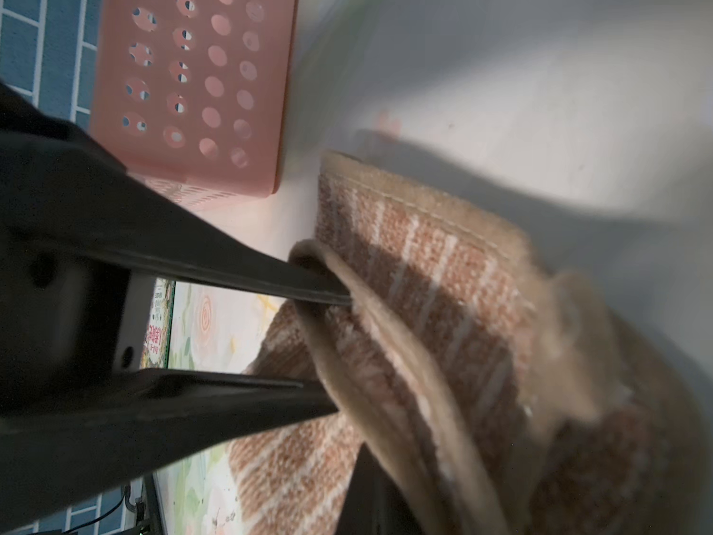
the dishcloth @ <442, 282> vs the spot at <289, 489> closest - The dishcloth @ <442, 282>.
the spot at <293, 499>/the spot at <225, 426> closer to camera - The spot at <225, 426>.
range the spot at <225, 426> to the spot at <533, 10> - 12 cm.
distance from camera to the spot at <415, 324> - 9 cm.
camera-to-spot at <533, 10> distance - 8 cm.
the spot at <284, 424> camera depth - 9 cm.
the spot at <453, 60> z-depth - 9 cm.
